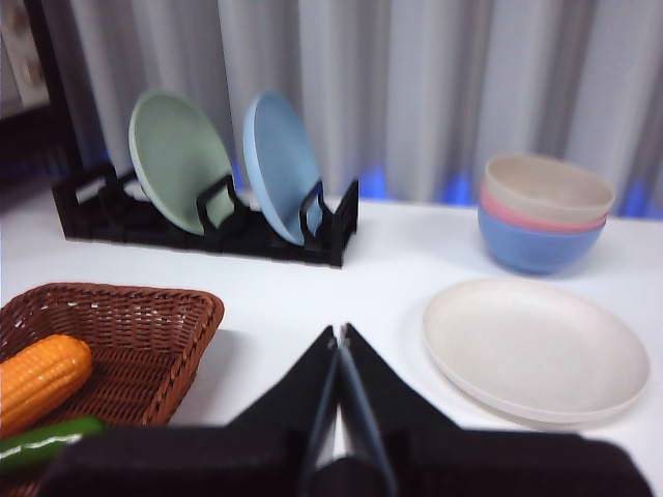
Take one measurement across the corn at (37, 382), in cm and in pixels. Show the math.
Real size ≈ 4.9 cm
Edges: (18, 353), (54, 407)
Size in the image = √((54 - 18)² + (407 - 353)²) = 65 px
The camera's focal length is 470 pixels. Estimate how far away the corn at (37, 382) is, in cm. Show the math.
Distance from the camera = focal length · real size / size in the image = 470 · 4.9 / 65 = 35.4 cm
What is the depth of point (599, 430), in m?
0.379
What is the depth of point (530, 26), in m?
0.644
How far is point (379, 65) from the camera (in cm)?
74.7
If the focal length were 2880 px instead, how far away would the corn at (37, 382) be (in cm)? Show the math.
Distance from the camera = focal length · real size / size in the image = 2880 · 4.9 / 65 = 217.1 cm
